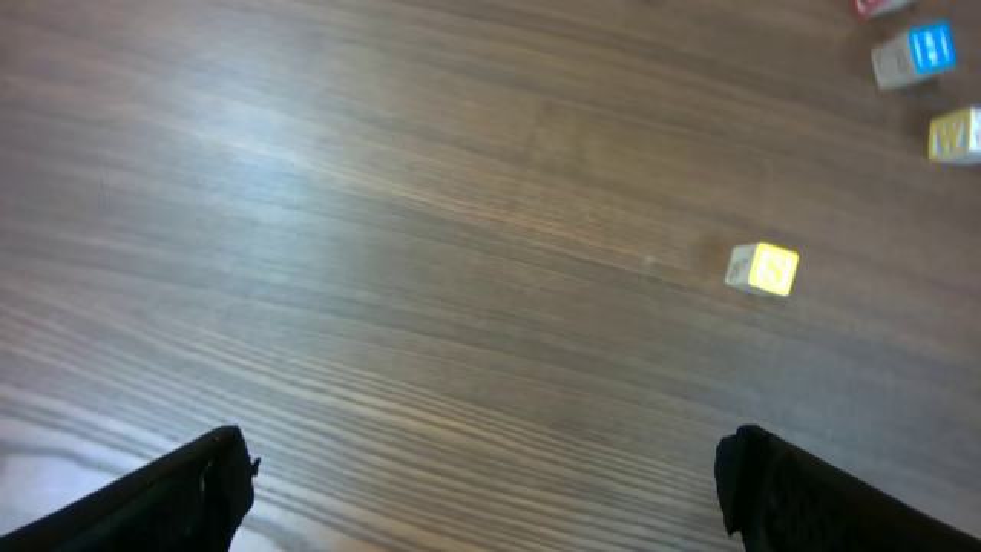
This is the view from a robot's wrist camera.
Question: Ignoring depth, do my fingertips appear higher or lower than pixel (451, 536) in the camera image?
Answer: higher

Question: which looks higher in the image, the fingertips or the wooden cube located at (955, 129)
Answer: the wooden cube located at (955, 129)

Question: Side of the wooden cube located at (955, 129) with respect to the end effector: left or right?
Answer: right

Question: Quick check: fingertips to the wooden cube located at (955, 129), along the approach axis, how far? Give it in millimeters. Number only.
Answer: 293

